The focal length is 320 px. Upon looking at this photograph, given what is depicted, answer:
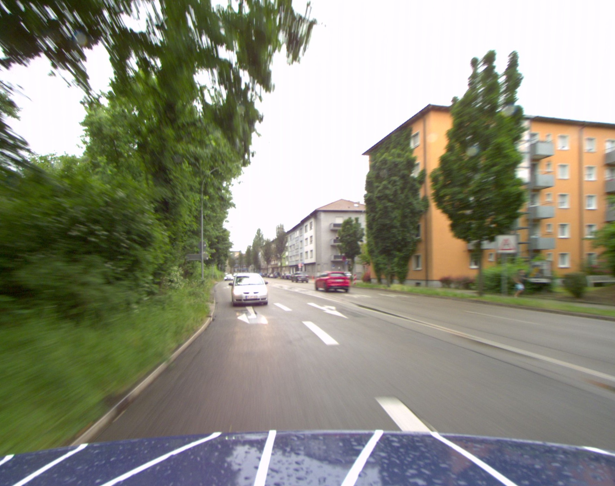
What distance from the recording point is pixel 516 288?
16.0 meters

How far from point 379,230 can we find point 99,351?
76.4 ft

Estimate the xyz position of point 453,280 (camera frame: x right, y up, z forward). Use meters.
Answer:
(11.32, -3.09, 26.25)

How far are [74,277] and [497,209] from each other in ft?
60.2

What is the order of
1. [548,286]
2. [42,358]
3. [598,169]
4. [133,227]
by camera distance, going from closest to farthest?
[42,358], [133,227], [548,286], [598,169]

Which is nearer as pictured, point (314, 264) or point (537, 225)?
point (537, 225)

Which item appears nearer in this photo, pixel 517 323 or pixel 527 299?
pixel 517 323

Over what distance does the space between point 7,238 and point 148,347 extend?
16.4ft

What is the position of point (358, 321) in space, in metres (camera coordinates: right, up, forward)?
(1.56, -2.52, 10.05)

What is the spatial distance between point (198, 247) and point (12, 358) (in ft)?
56.9

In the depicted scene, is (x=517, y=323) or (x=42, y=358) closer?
(x=42, y=358)

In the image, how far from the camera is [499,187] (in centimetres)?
1676

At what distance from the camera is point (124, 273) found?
703 centimetres

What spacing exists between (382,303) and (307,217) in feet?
174

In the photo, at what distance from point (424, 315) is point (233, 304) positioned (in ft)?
30.3

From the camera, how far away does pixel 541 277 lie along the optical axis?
1665 cm

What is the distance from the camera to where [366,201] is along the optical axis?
88.2 ft

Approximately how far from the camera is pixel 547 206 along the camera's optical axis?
30.6 metres

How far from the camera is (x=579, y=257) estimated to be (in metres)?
33.0

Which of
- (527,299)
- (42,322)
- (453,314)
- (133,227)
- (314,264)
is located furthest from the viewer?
(314,264)

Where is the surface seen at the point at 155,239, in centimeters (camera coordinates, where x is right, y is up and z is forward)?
(-368, 9, 728)

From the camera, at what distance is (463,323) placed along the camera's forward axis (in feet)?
32.5

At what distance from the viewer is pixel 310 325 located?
9448 mm
